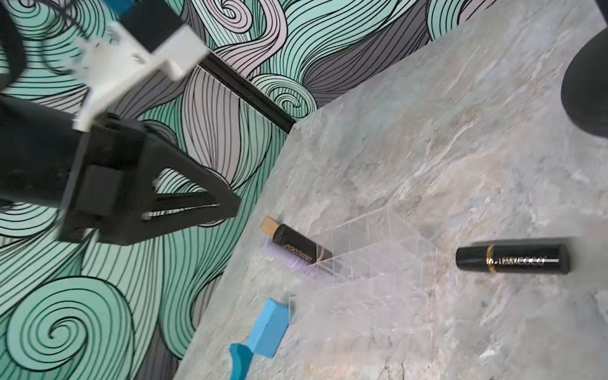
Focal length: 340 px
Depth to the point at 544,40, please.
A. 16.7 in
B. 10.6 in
B. 10.6 in

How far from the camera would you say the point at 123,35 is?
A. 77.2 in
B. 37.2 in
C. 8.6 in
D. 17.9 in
C. 8.6 in

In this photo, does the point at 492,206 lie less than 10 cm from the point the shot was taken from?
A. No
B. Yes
A. No

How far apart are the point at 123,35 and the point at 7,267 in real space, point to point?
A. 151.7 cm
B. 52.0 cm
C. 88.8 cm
B. 52.0 cm

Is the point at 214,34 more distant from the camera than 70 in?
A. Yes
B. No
B. No

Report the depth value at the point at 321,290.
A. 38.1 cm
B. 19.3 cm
A. 38.1 cm

